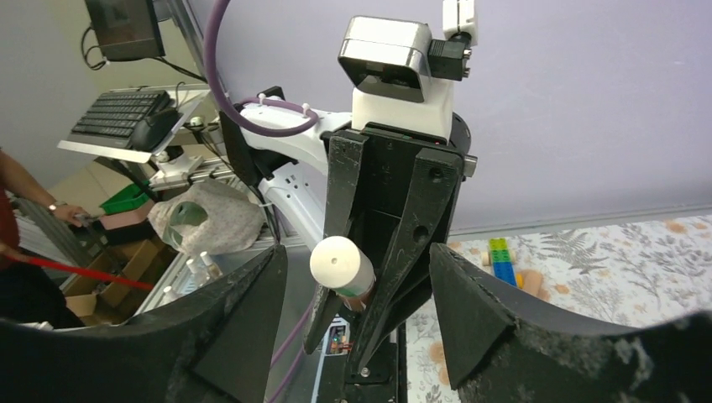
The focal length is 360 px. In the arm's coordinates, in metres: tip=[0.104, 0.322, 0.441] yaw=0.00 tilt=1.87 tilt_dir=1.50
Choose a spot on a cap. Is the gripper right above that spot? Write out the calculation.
Cap: pixel (338, 263)
Where the gripper would land: (363, 270)
Gap right in the image ≈ -0.010 m
Gap up in the image ≈ 0.003 m
Image right, in the arm's axes = (cos(yaw), sin(yaw)) = (cos(0.00), sin(0.00)) = (1.000, 0.000)
Image up, in the arm's axes = (-sin(yaw), cos(yaw)) = (0.000, 1.000)
Move = gap right · image right + gap up · image up = -0.010 · (1.000, 0.000) + 0.003 · (0.000, 1.000) = (-0.010, 0.003) m
Target = tip + move = (0.104, 0.322) + (-0.010, 0.003) = (0.094, 0.325) m
Length of the move = √((-0.010)² + 0.003²) = 0.010 m
Lined up (within 0.02 m)? 0.010 < 0.02, so yes
